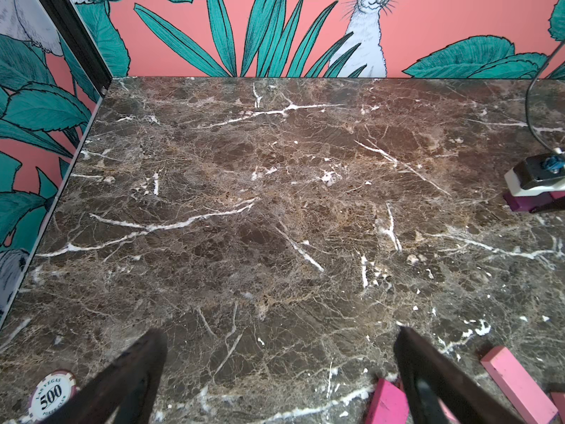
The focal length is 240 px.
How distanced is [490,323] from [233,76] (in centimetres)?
58.5

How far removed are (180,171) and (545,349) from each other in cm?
51.7

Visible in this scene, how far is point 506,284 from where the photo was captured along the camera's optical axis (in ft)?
1.041

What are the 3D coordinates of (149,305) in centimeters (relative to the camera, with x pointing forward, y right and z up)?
(27.9, -15.6, -10.2)

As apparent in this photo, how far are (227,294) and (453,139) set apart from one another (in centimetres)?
46.2

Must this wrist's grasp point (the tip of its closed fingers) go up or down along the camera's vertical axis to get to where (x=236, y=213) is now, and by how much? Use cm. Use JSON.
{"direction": "up", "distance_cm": 4.6}

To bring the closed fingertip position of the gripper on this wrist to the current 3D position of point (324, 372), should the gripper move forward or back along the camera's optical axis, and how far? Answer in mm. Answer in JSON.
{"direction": "forward", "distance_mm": 164}

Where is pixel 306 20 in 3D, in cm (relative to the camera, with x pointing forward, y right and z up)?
(44.4, 4.6, 34.2)

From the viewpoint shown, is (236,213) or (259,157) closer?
(236,213)

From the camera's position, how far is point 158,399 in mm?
241

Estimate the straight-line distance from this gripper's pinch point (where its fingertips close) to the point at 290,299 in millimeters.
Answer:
202

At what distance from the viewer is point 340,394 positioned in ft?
0.828

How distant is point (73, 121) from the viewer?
1.394ft

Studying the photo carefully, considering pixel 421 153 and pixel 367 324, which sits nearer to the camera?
pixel 367 324

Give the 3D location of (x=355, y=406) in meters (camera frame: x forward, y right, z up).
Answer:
(0.249, 0.074, -0.185)

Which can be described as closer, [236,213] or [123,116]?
[236,213]

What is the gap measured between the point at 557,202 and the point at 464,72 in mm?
371

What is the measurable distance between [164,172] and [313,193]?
23.2 cm

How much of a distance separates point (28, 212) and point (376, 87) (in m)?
0.637

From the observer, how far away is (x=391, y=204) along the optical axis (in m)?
0.363

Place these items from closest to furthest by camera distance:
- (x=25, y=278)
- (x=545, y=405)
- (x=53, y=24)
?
(x=545, y=405)
(x=25, y=278)
(x=53, y=24)

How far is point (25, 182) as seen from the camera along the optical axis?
0.338 meters

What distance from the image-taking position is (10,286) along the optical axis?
312 mm

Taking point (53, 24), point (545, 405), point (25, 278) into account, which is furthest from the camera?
point (53, 24)

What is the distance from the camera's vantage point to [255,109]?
17.54 inches

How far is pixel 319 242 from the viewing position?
328mm

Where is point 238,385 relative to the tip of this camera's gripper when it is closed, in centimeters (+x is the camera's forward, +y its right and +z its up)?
(15.3, -4.5, -12.0)
